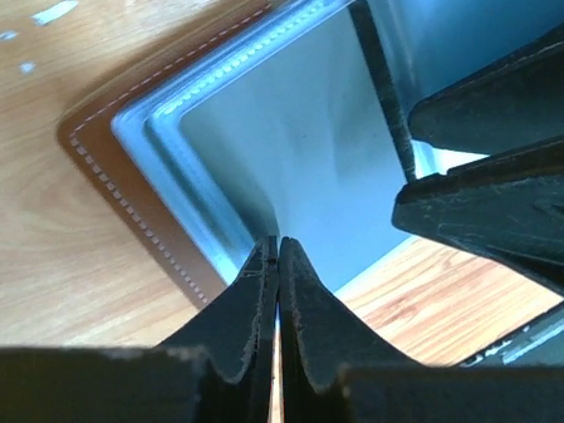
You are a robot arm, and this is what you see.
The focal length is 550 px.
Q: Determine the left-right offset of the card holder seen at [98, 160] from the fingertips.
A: Probably 1.7 inches to the left.
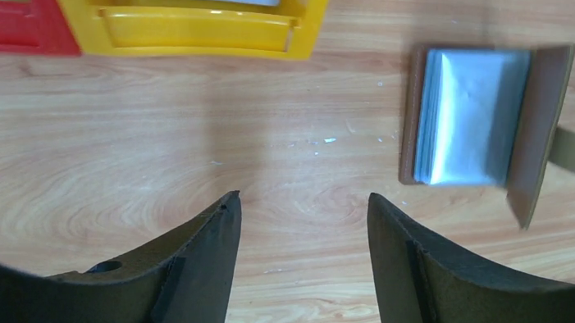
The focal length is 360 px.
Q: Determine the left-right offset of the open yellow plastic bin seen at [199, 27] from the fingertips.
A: Probably 2.1 inches to the left.
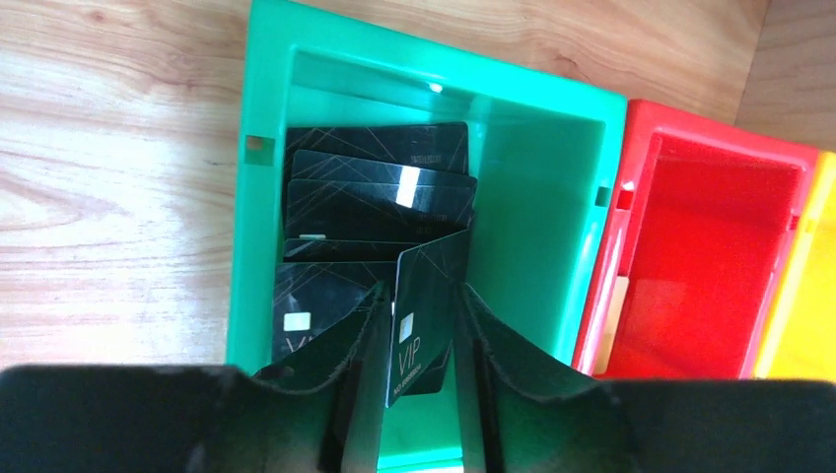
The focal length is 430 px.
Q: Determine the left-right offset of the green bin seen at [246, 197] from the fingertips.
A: Probably 1.7 inches to the left.
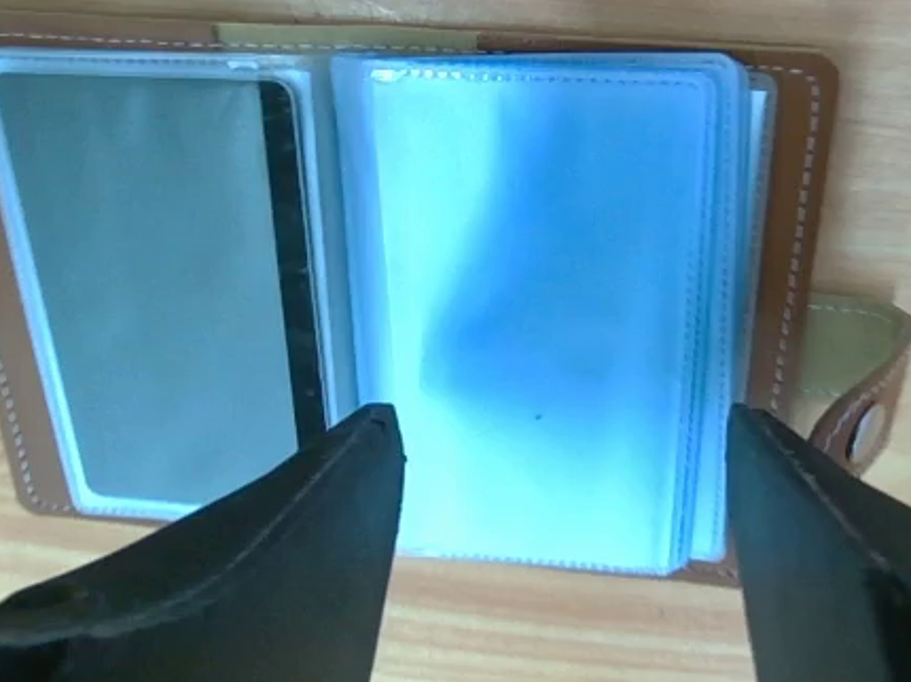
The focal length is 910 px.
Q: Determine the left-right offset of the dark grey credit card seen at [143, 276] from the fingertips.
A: Probably 2.7 inches to the left.
